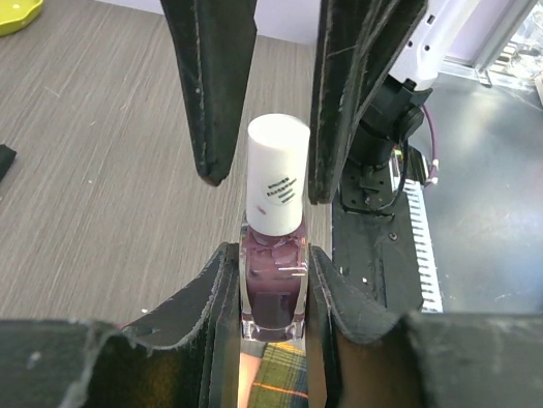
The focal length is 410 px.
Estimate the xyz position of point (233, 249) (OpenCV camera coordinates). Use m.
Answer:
(-0.012, 0.015, 0.133)

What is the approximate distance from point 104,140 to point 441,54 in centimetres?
40.3

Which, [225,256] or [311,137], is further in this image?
[225,256]

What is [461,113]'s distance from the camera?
67.5 centimetres

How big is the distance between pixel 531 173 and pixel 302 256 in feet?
2.10

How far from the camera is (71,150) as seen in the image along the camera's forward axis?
493mm

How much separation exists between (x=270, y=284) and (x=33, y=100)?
53.9 centimetres

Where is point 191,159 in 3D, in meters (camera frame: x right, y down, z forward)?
(-0.101, -0.056, 0.517)

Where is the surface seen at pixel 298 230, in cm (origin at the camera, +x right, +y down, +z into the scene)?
(0.8, 0.8, 11.7)

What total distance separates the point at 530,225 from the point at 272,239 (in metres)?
0.57

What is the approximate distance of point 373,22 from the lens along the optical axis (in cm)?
10.1

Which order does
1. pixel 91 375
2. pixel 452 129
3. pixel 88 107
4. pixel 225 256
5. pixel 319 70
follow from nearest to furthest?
1. pixel 91 375
2. pixel 319 70
3. pixel 225 256
4. pixel 88 107
5. pixel 452 129

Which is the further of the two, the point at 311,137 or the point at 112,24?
the point at 112,24

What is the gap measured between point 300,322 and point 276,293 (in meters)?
0.04

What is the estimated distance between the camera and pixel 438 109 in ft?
2.19

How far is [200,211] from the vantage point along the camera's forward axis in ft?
1.55

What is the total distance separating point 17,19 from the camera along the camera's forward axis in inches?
23.40

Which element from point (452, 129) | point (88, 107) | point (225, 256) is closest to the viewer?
point (225, 256)

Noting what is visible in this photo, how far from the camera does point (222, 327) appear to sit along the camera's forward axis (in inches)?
2.98

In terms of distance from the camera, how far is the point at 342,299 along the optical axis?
0.303 ft

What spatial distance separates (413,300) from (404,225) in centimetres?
10.2

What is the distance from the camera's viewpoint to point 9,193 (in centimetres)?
44.6

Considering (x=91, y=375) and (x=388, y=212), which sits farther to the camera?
(x=388, y=212)
